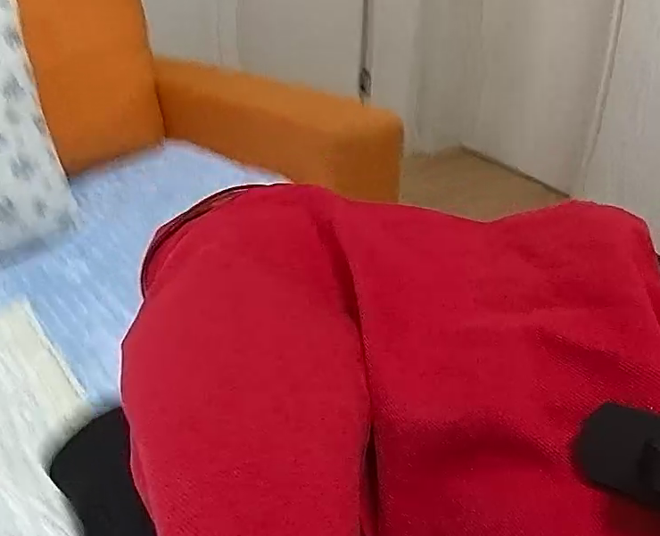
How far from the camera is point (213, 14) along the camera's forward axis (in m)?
1.350

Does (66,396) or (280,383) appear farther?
(66,396)

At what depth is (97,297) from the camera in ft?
1.961

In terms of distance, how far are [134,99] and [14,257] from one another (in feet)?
1.192

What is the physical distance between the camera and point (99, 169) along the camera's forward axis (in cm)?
90.7

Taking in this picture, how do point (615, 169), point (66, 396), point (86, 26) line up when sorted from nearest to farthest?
point (66, 396), point (86, 26), point (615, 169)

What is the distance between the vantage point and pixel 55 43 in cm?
79.4

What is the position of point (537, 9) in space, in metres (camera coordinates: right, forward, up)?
(0.789, 1.815, 1.016)

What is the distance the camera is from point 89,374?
1.570ft

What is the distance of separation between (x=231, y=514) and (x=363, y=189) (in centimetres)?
69.0

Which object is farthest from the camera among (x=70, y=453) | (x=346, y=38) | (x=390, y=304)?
(x=346, y=38)

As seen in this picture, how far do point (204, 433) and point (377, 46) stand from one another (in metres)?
2.195

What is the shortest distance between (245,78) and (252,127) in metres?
0.179

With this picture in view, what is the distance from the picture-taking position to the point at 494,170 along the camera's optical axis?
2.249 meters

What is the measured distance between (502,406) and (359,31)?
2.189 metres

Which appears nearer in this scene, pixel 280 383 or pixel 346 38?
pixel 280 383

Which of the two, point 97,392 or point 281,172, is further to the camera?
point 281,172

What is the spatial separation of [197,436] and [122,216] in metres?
0.728

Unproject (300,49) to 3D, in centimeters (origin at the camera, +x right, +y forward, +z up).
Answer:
(-10.2, 218.9, 93.3)

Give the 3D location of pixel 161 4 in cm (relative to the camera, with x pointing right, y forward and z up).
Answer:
(-39.0, 122.4, 68.8)

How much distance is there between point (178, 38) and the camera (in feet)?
4.280

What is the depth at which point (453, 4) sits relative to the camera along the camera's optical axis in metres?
1.926

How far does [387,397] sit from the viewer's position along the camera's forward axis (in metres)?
0.135
